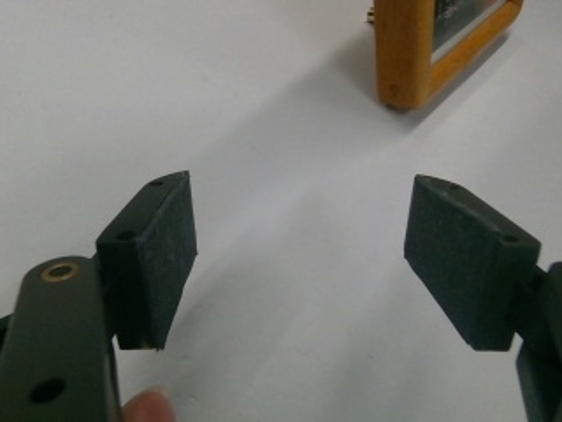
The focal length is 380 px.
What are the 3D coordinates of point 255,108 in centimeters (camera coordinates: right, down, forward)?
(-1.2, -4.8, 17.7)

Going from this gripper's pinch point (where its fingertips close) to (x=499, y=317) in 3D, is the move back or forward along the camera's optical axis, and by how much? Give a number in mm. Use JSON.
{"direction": "back", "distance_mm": 32}

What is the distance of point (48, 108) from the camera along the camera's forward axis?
0.159 metres

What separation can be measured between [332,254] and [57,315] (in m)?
0.099

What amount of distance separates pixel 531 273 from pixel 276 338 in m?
0.077

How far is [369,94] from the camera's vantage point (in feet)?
0.632

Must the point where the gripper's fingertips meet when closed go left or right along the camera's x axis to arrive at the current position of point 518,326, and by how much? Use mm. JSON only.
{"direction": "right", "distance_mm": 42}

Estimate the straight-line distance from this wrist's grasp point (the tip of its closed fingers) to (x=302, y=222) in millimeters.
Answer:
41

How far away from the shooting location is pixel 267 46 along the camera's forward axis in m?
0.200

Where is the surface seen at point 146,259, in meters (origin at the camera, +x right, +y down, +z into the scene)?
(-0.026, 0.009, 0.073)

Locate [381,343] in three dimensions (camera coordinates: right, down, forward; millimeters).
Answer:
(34, 44, 127)

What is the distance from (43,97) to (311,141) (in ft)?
0.387

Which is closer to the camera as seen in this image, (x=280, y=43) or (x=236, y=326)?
(x=236, y=326)

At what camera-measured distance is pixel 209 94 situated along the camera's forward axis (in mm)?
177

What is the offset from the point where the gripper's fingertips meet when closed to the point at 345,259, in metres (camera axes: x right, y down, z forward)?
(0.020, 0.023, 0.034)

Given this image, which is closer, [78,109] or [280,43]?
[78,109]

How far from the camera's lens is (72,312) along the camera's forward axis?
61 mm

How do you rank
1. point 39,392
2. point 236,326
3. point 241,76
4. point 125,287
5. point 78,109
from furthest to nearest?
point 241,76 → point 78,109 → point 236,326 → point 125,287 → point 39,392

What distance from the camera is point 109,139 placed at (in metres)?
0.155

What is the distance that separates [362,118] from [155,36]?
0.370 ft

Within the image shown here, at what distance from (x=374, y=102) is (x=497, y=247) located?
133 mm

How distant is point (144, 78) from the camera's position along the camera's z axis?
0.577 ft

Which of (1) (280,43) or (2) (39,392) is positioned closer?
(2) (39,392)

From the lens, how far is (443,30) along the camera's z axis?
0.175 metres

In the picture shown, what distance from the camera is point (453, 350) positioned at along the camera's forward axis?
129mm

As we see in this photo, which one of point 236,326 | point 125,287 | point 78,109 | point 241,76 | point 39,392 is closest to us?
point 39,392

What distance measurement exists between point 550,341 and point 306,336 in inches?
2.97
